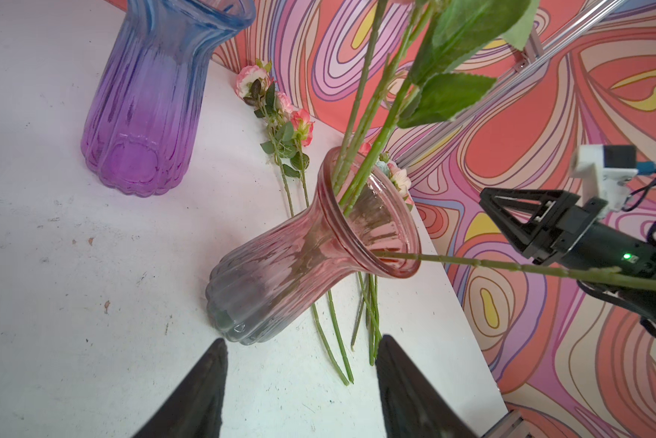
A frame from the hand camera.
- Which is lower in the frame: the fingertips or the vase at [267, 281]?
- the fingertips
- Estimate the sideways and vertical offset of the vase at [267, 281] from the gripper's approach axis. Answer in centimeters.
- left 3 cm, down 6 cm
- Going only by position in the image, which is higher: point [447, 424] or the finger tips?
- the finger tips
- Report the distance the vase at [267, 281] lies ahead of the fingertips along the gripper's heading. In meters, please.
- 0.11 m
